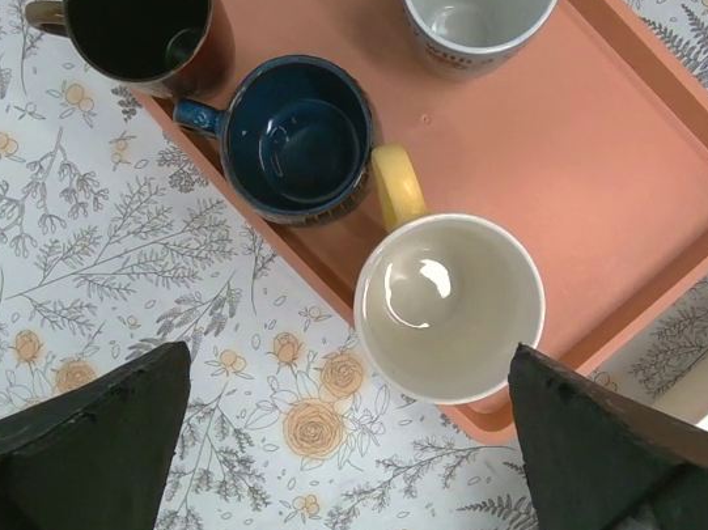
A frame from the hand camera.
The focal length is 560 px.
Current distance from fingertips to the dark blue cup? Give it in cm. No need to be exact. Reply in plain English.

approx 22 centimetres

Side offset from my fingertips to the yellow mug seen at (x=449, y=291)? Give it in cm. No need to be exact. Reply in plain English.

It's 6 centimetres right.

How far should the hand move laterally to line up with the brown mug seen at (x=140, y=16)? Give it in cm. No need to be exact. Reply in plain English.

Close to 10 centimetres left.

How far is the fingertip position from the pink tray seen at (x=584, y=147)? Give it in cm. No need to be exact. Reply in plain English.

roughly 25 centimetres

